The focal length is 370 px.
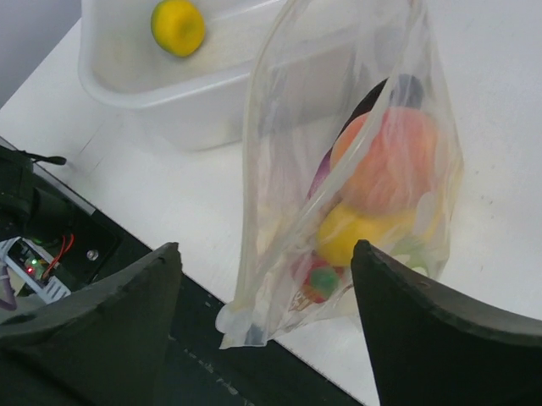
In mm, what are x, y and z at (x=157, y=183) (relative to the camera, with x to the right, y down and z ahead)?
(-149, -25, 467)

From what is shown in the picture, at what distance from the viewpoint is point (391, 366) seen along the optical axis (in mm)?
103

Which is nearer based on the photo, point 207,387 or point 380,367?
point 380,367

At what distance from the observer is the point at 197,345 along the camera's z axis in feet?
1.258

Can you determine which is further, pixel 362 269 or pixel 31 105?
pixel 31 105

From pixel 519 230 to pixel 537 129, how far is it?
11.6 cm

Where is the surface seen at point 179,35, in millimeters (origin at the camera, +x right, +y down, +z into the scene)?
(-124, -228, 487)

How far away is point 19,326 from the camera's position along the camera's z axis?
0.215 ft

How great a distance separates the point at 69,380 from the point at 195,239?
36.6 centimetres

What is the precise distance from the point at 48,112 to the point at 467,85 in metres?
0.589

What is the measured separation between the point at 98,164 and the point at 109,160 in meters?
0.017

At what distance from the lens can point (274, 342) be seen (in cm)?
36.8

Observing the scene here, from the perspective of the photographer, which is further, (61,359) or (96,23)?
(96,23)

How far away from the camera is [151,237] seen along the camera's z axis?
0.442 meters

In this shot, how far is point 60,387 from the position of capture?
6.3 centimetres

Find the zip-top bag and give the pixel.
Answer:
(282, 127)

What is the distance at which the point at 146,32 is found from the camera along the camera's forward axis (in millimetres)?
491

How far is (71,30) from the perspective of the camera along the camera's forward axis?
0.615 meters
